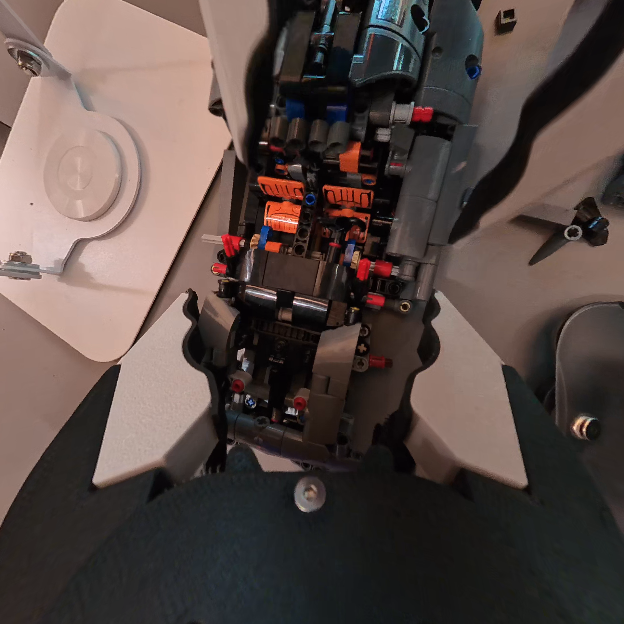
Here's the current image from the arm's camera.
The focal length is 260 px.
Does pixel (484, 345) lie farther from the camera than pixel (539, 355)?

No

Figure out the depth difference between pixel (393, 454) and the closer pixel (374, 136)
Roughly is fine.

Approx. 2 centimeters

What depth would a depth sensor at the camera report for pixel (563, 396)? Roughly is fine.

Approx. 12 centimeters

